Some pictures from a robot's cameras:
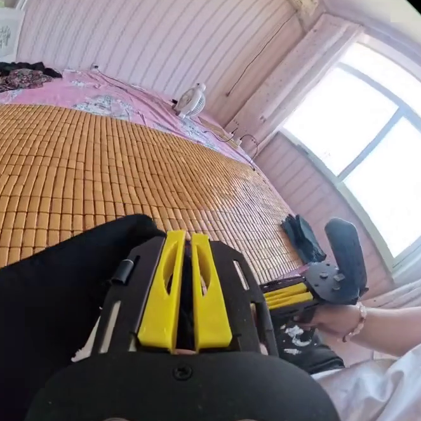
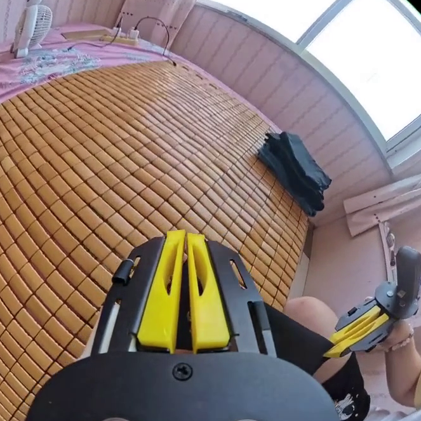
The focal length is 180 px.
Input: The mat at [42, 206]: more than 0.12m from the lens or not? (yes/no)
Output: Yes
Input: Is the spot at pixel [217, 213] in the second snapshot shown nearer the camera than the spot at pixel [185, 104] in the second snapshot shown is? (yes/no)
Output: Yes
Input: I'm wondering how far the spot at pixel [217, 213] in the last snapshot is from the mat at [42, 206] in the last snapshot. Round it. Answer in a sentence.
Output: The distance is about 0.4m.
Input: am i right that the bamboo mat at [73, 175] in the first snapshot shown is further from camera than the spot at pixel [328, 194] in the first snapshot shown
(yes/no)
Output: No
